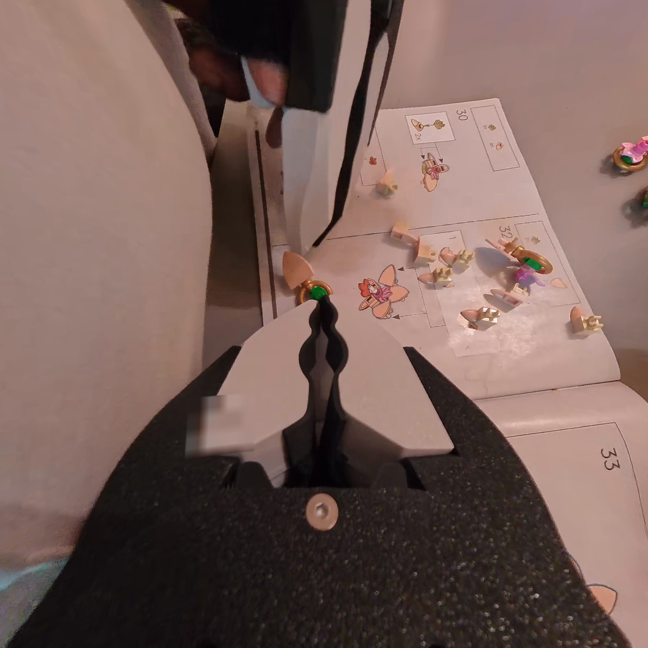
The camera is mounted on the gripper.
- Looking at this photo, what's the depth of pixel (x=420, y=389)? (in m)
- The depth is 0.079 meters.
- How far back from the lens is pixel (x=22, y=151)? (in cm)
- It's about 5.7 centimeters away.
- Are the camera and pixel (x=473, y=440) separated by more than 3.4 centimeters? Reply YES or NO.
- YES
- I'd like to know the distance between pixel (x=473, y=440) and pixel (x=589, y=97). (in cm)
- About 27.7 centimeters, straight-line.
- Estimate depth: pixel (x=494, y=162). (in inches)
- It's 7.0 inches away.
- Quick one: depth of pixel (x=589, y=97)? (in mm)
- Around 195 millimeters.
